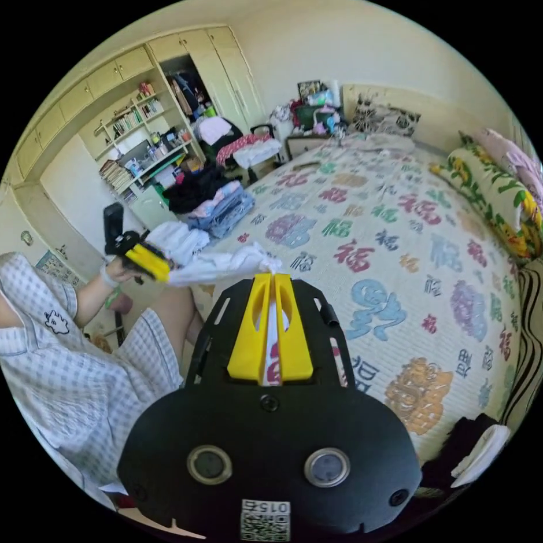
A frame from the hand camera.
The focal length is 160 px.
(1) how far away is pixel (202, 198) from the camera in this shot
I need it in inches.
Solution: 20.1
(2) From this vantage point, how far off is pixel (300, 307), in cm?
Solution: 8.6
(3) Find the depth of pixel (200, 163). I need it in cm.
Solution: 161.8
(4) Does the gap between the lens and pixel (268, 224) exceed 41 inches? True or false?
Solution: False
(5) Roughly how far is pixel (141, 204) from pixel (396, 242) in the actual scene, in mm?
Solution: 2235
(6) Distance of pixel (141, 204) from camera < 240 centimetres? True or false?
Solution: True
